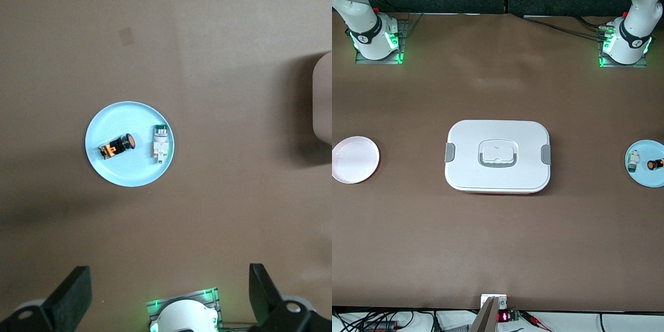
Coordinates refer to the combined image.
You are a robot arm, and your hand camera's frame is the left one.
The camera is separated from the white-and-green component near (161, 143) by 22.1in.
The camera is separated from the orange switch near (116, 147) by 22.0in.
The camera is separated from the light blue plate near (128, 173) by 23.9in.
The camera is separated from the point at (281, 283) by 28.4in.
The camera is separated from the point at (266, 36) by 21.2in.
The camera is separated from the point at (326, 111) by 19.9in.
